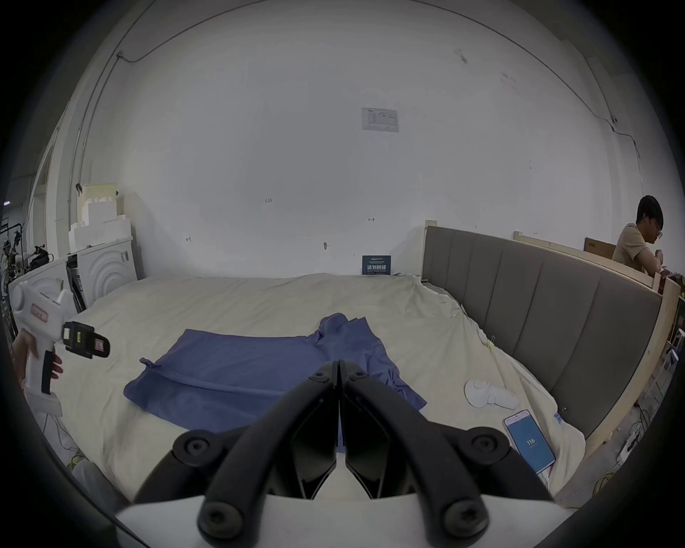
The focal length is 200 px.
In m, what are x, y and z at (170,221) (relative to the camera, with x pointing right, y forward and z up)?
(-1.256, 1.098, 0.389)

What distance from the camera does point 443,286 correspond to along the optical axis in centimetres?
84.6

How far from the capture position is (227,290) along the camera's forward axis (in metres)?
0.926

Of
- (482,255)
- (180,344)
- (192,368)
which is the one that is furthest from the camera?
(482,255)

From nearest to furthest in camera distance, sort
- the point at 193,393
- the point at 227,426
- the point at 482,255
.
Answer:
the point at 227,426
the point at 193,393
the point at 482,255

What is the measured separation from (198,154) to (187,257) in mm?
724

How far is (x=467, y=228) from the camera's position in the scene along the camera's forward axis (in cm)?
117.4

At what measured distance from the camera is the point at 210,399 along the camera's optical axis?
1.045 ft

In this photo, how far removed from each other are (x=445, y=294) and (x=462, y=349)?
1.004ft

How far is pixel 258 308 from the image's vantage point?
0.749 m

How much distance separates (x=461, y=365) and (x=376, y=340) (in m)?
0.235

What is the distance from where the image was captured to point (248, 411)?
12.30 inches

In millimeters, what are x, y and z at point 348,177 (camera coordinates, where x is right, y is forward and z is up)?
(30, 1084, 557)

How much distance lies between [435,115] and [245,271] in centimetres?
161.2

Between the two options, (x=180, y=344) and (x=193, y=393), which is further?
(x=180, y=344)

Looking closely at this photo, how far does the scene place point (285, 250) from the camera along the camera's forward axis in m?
1.189

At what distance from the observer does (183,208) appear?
108.3 centimetres

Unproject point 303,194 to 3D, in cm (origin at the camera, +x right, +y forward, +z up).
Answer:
(-22.6, 110.4, 46.3)

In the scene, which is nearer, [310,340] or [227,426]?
[227,426]

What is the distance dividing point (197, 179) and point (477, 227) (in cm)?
193.1

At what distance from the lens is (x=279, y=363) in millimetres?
457

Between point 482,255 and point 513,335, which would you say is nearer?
point 513,335

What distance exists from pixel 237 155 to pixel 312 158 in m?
0.485
